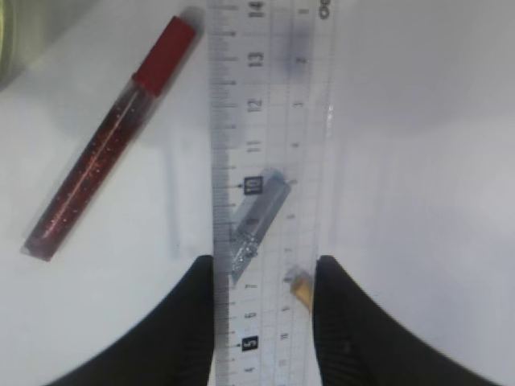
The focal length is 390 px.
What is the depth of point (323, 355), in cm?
10.3
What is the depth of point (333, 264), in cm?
11.1
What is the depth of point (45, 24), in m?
0.167
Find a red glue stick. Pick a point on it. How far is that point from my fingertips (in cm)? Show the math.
Where the fingertips would meet: at (265, 283), depth ≈ 12.0 cm
Red glue stick: at (105, 145), depth ≈ 17.5 cm
Ahead = object depth - fingertip depth = 17.5 - 12.0 = 5.5 cm
Right of the fingertips ≈ -6.9 cm
Down from the fingertips ≈ -4.7 cm
Distance = √(ahead² + right² + down²) = √(5.5² + (-6.9)² + (-4.7)²) = 10.0 cm
